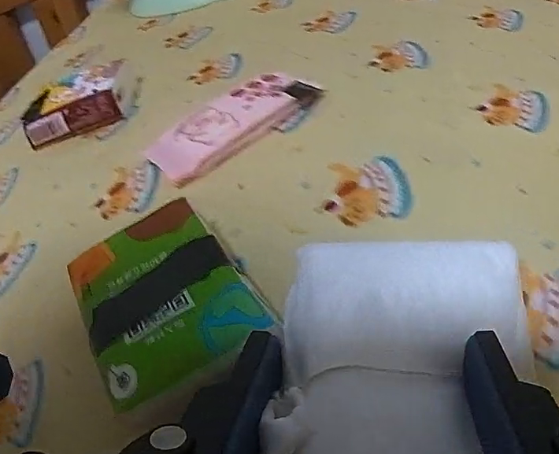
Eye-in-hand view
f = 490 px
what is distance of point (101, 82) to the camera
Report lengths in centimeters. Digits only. 28.5
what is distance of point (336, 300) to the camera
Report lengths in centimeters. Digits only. 13.0
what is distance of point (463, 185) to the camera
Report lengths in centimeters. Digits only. 18.3
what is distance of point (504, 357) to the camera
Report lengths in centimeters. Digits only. 9.9
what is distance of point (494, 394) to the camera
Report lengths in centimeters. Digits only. 8.7
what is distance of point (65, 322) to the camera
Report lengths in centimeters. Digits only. 18.5
